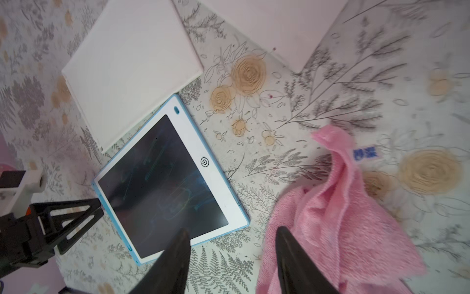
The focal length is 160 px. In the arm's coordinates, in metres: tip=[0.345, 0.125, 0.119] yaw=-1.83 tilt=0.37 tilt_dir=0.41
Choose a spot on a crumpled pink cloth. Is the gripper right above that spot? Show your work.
Crumpled pink cloth: pixel (343, 216)
Going straight down, the gripper lands at: (254, 174)
Gap right in the image ≈ 0.086 m
Gap up in the image ≈ -0.019 m
Image right, in the arm's axes = (cos(yaw), sin(yaw)) = (cos(-1.83), sin(-1.83)) = (-0.256, -0.967)
Image up, in the arm's axes = (-sin(yaw), cos(yaw)) = (0.967, -0.256)
Move = gap right * image right + gap up * image up = 0.086 * (-0.256, -0.967) + (-0.019) * (0.967, -0.256) = (-0.040, -0.078) m
New position = tip + move = (0.345, 0.125) + (-0.040, -0.078) = (0.305, 0.047) m
Length of the move = sqrt((-0.040)^2 + (-0.078)^2) = 0.088 m
Lined up (within 0.02 m)? 0.088 >= 0.02, so no
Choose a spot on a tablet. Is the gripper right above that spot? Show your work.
Tablet: pixel (163, 183)
Going straight down, the gripper lands at: (254, 174)
Gap right in the image ≈ -0.133 m
Gap up in the image ≈ -0.027 m
Image right, in the arm's axes = (cos(yaw), sin(yaw)) = (cos(-1.83), sin(-1.83)) = (-0.256, -0.967)
Image up, in the arm's axes = (-sin(yaw), cos(yaw)) = (0.967, -0.256)
Move = gap right * image right + gap up * image up = -0.133 * (-0.256, -0.967) + (-0.027) * (0.967, -0.256) = (0.008, 0.136) m
New position = tip + move = (0.345, 0.125) + (0.008, 0.136) = (0.353, 0.261) m
Length of the move = sqrt(0.008^2 + 0.136^2) = 0.136 m
Lined up (within 0.02 m)? 0.136 >= 0.02, so no
